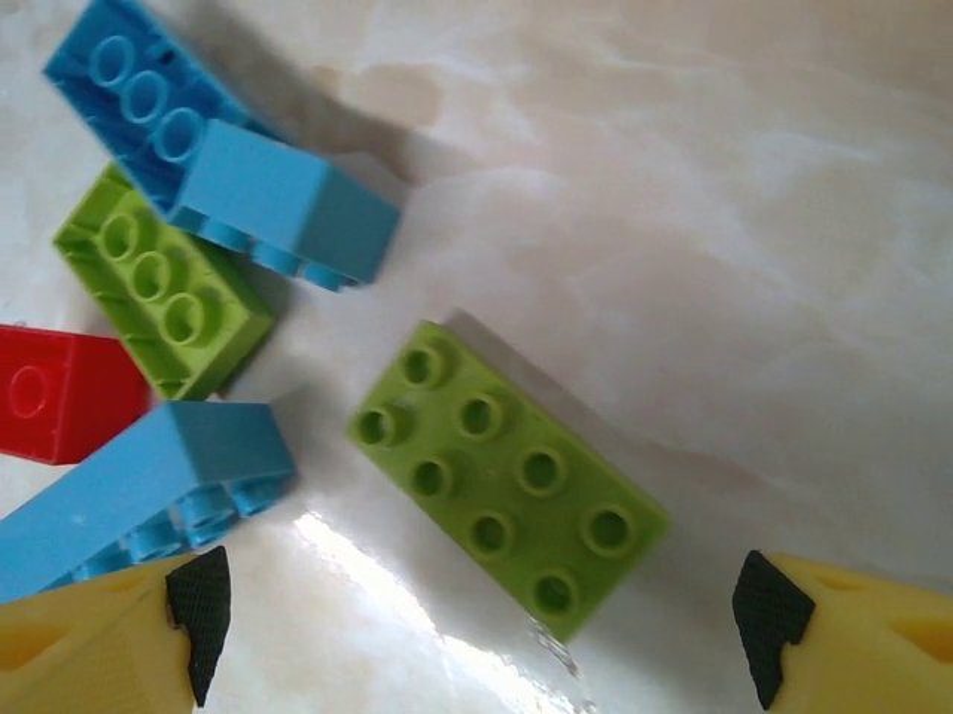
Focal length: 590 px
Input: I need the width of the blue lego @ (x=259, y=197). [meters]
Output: Around 0.02 m
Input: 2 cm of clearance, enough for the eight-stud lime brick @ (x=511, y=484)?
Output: Nope
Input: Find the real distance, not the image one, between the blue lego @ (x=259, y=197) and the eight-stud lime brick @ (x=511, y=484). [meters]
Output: Around 0.07 m
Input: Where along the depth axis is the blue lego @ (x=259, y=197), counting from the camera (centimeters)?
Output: Around 11 cm
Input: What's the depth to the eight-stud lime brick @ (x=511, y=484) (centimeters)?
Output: Around 11 cm
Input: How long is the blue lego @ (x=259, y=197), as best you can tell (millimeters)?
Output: Around 44 mm
